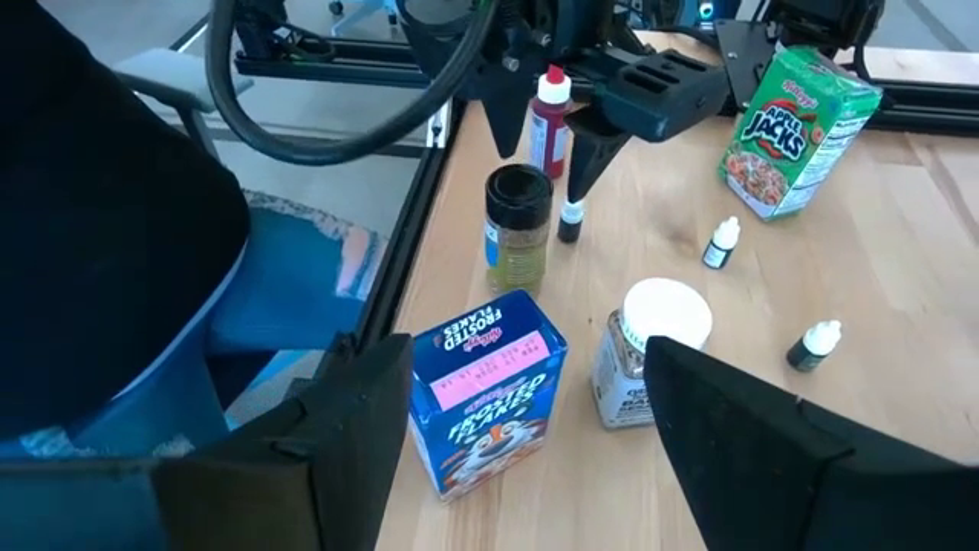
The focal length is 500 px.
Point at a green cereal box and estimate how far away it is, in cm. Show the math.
Pixel: (814, 104)
Edges: (749, 109), (836, 163)
Size in pixels = √((836 − 749)² + (163 − 109)²) = 102 px
Physical size ≈ 8.2 cm
Depth = focal length × physical size ÷ size in pixels = 500 × 8.2 ÷ 102 = 40.2 cm
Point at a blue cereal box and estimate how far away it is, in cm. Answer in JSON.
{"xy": [491, 354], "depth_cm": 21.7}
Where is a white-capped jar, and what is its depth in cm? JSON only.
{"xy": [664, 308], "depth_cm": 25.6}
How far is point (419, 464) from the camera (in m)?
0.311
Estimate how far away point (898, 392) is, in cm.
34.0
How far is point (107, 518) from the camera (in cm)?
3.5
